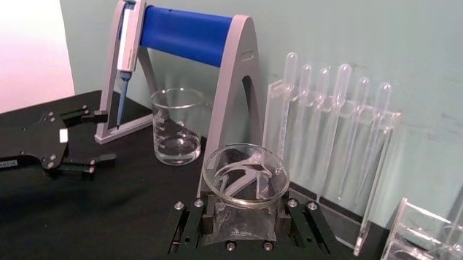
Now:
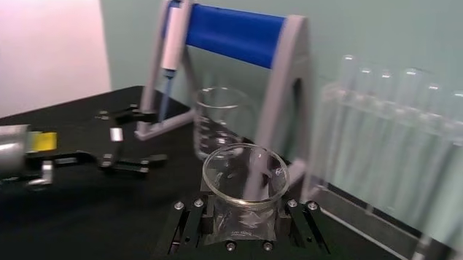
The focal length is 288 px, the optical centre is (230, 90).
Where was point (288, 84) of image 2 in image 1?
[237, 81]
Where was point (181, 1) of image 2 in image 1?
[135, 2]
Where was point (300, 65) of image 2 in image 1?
[248, 63]
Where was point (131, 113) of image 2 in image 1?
[82, 114]
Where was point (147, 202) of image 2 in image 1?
[101, 203]
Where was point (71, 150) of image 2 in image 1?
[12, 153]
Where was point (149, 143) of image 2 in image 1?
[107, 146]
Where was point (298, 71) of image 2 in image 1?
[246, 69]
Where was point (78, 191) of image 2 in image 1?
[28, 196]
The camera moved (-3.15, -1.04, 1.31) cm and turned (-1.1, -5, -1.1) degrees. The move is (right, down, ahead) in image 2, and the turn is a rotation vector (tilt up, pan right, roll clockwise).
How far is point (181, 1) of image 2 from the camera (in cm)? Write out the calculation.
Match in image 1: (135, 2)
Lens distortion: small
With the camera's turn undone = (135, 2) rotated by (1.1, 5, 1.1) degrees = (163, -3)
Shift in x = 163 − 181 = -18 px
Pixels from centre = 163 − 230 = -67 px
Depth = (focal length × move right − pixels from centre × move ahead) ÷ shift = (288 × (-3.15) − (-67) × 1.31) ÷ (-18) = (-907.2 − (-87.77)) ÷ (-18) = -819.43 ÷ (-18) = 45.5 cm
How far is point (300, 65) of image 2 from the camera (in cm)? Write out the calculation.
Match in image 1: (248, 63)
Lens distortion: small
With the camera's turn undone = (248, 63) rotated by (1.1, 5, 1.1) degrees = (274, 58)
Shift in x = 274 − 300 = -26 px
Pixels from centre = 274 − 230 = 44 px
Depth = (focal length × move right − pixels from centre × move ahead) ÷ shift = (288 × (-3.15) − 44 × 1.31) ÷ (-26) = (-907.2 − 57.64) ÷ (-26) = -964.84 ÷ (-26) = 37.1 cm
